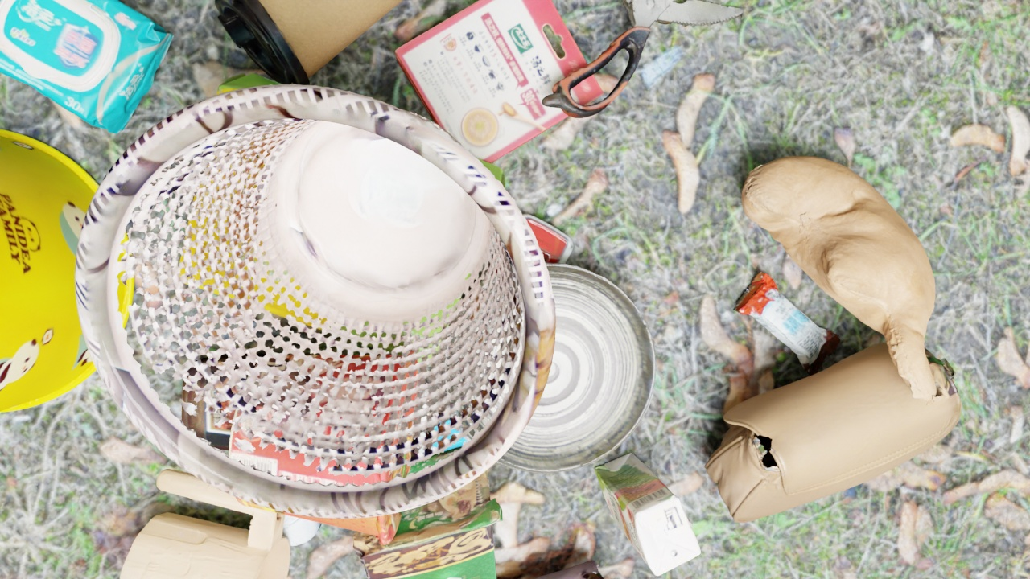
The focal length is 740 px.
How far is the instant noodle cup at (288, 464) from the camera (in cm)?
53.1
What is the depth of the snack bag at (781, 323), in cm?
65.7
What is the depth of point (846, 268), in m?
0.537
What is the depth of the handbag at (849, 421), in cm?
61.6
